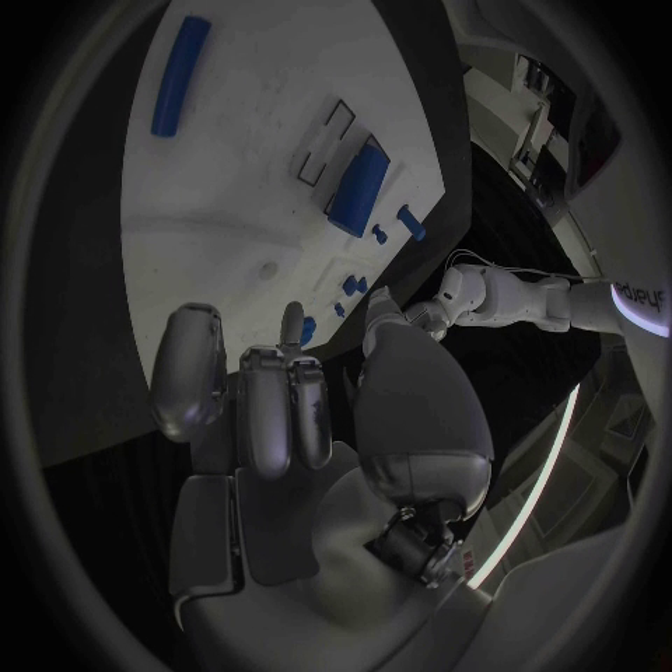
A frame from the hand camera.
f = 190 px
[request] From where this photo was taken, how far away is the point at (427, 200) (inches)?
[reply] about 10.2 in
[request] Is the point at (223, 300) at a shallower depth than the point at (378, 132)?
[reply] no
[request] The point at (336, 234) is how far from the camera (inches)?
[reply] about 8.2 in
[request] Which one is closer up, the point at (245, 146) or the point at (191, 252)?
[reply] the point at (245, 146)
